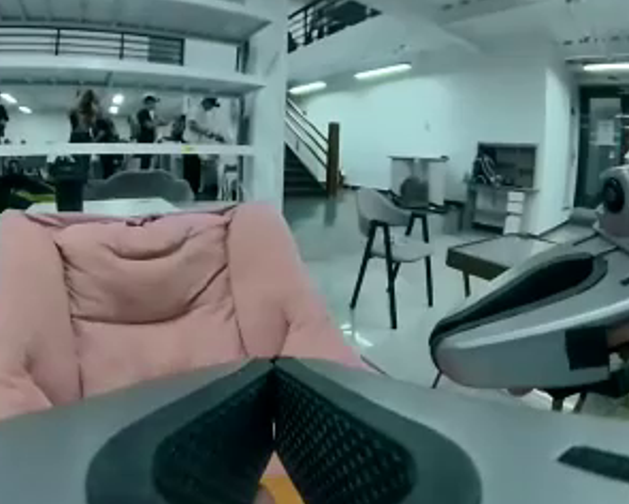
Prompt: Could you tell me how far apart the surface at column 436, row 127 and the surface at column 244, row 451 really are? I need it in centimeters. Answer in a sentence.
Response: A straight line from the surface at column 436, row 127 to the surface at column 244, row 451 would be 534 cm long.

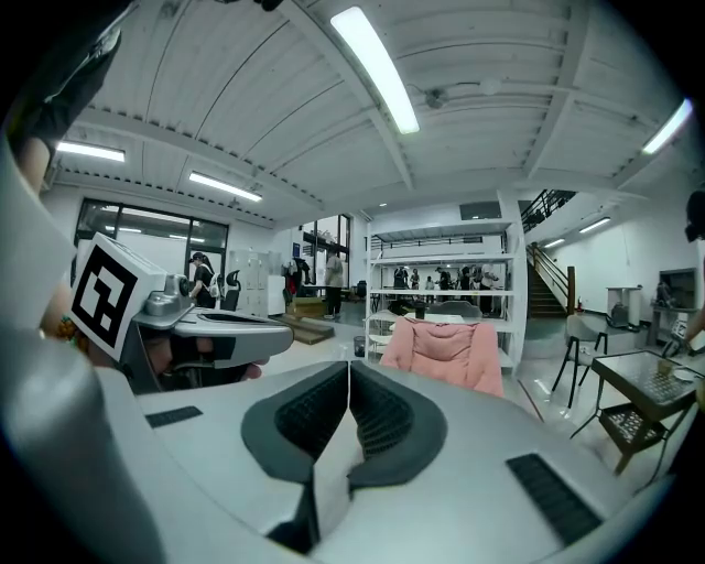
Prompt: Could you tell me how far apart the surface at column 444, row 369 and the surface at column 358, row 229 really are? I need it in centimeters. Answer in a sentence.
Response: A straight line from the surface at column 444, row 369 to the surface at column 358, row 229 would be 545 cm long.

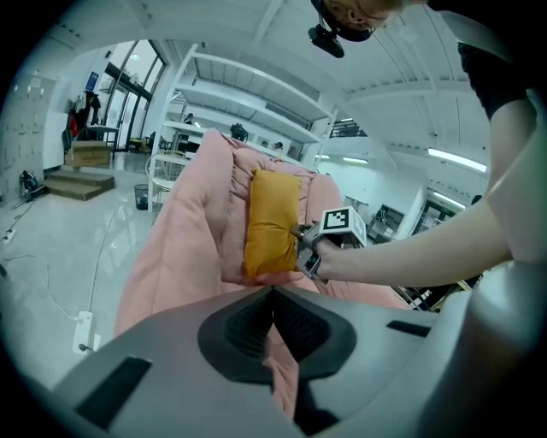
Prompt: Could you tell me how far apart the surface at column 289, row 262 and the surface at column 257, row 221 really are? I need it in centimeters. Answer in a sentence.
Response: A straight line from the surface at column 289, row 262 to the surface at column 257, row 221 would be 16 cm long.

